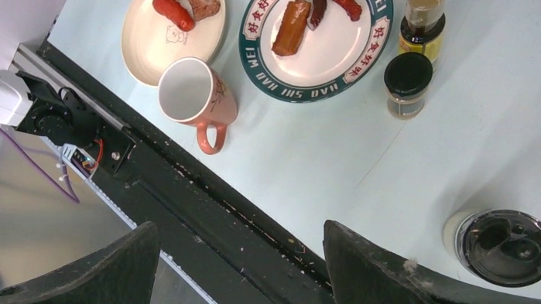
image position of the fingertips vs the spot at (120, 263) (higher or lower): higher
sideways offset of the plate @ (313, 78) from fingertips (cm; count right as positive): 10
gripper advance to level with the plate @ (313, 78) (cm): 31
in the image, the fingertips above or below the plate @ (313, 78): below
